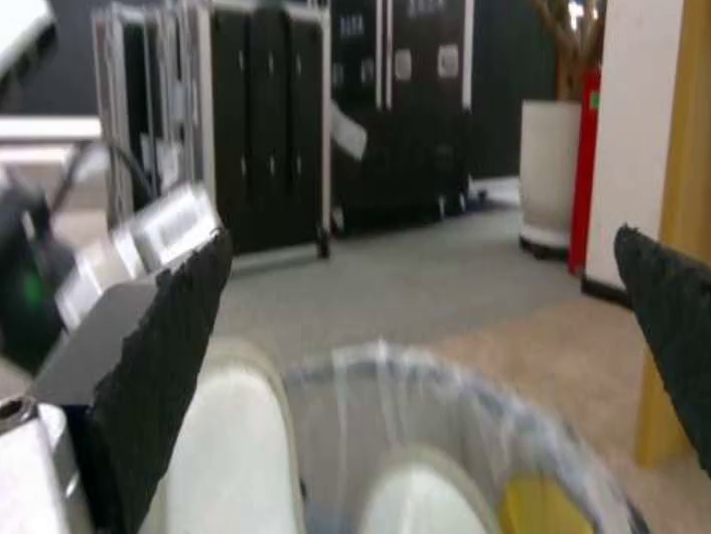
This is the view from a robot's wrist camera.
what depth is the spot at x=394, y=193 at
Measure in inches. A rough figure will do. Depth: 86 in.
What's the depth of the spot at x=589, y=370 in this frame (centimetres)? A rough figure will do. 110 cm or so.
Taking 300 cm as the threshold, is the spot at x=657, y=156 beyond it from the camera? Nope.
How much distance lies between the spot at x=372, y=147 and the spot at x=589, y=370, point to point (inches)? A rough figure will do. The distance is about 48 in.
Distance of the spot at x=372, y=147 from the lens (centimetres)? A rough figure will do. Roughly 207 cm from the viewpoint.
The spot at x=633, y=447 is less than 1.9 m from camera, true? Yep.
